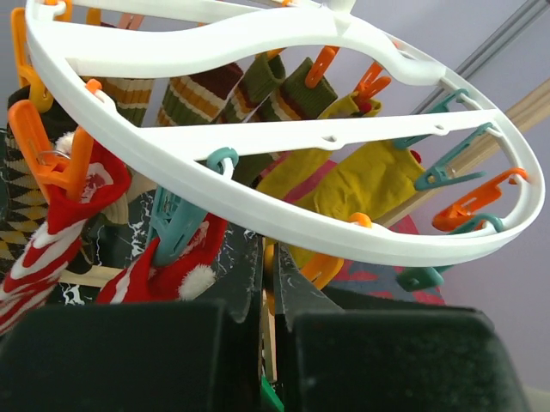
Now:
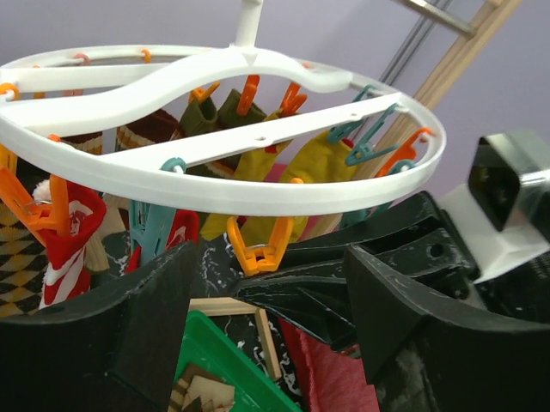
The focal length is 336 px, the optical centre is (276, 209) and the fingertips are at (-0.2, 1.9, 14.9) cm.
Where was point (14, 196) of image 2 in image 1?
[30, 138]
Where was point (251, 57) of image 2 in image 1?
[343, 25]
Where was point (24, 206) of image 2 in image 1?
[39, 153]
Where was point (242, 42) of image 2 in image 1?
[338, 4]
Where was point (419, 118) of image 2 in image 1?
[514, 151]
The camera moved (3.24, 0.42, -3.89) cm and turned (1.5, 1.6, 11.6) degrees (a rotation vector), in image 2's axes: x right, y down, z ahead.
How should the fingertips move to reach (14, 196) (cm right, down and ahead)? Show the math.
Match in image 1: (30, 138)
Lens distortion: small
With the camera's turn undone = (30, 138) rotated by (-1.5, -1.6, -11.6) degrees = (8, 198)
Shift in x = 8 - 14 = -6 px, too small to triangulate
Depth ≈ 17.4 cm
Right of the camera ≈ -13.8 cm
Down from the camera ≈ -0.6 cm
Offset = (right, down, depth) - fingertips = (-13.8, -0.6, 17.4) - (-0.2, 1.9, 14.9) = (-13.6, -2.5, 2.5) cm
Between the fingers? no
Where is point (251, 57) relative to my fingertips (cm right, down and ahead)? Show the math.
Match in image 1: (343, 25)
Lens distortion: small
With the camera's turn undone = (343, 25) rotated by (-1.5, -1.6, -11.6) degrees = (296, 28)
Shift in x = 296 - 251 = 45 px
Pixels from centre = 296 - 276 = 20 px
Depth = (focal length × move right - pixels from centre × move ahead) / shift = (336 × 3.24 - 20 × (-3.89)) / 45 = (1088.64 - (-77.8)) / 45 = 1166.44 / 45 = 25.9 cm
Right of the camera = (x - centre x) × depth / focal length = (251 - 276) × 25.9 / 336 = -1.9 cm
Down from the camera = (y - centre y) × depth / focal length = (57 - 209) × 25.9 / 336 = -11.7 cm
Offset = (right, down, depth) - fingertips = (-1.9, -11.7, 25.9) - (-0.2, 1.9, 14.9) = (-1.7, -13.6, 11.0) cm
Between the fingers? no
